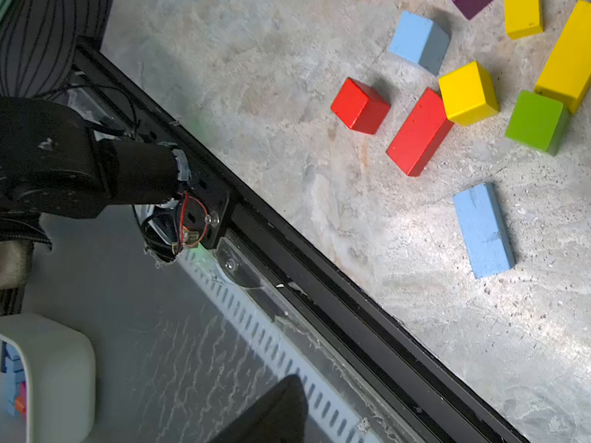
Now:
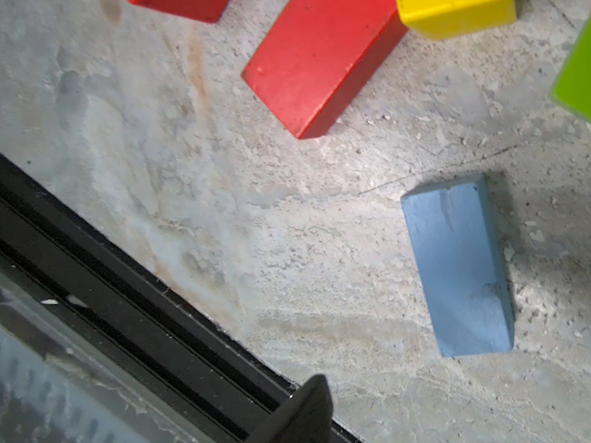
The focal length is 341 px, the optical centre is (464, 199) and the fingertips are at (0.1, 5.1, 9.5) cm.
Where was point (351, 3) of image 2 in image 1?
[429, 116]
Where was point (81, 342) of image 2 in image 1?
[292, 308]
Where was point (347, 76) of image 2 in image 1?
[428, 145]
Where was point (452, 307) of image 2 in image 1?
[478, 248]
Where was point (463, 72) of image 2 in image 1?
[478, 137]
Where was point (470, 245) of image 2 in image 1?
[484, 213]
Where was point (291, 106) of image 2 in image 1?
[405, 163]
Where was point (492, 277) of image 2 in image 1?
[496, 229]
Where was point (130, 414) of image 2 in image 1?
[311, 350]
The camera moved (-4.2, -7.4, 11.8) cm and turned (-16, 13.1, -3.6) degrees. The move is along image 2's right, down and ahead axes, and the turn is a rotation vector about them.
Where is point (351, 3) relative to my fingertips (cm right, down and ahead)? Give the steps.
Match in image 1: (429, 116)
Lens distortion: small, but non-square pixels can throw off triangulation
Depth by eye ≈ 10.6 cm
Right of the camera ≈ -3.5 cm
Down from the camera ≈ -5.7 cm
From the fingertips = (right, down, depth) - fingertips = (-3.5, -5.7, 10.6) - (0.1, 5.1, 9.5) = (-3.6, -10.8, 1.1) cm
Between the fingers? no
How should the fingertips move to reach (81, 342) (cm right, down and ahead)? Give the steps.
Match in image 1: (292, 308)
Lens distortion: small
With the camera's turn undone = (292, 308) rotated by (16, -13.1, 3.6) degrees = (187, 203)
Disparity in y = 203 - 342 = -139 px
Pixels from centre = 203 - 199 = 4 px
Depth = (focal length * move down - pixels from centre * move ahead) / disparity = (341 * (-7.4) - 4 * 11.8) / (-139) = (-2523.4 - 47.2) / (-139) = -2570.6 / (-139) = 18.5 cm
Right of the camera ≈ -20.9 cm
Down from the camera ≈ 7.3 cm
From the fingertips = (right, down, depth) - fingertips = (-20.9, 7.3, 18.5) - (0.1, 5.1, 9.5) = (-21.0, 2.2, 9.0) cm
Between the fingers? no
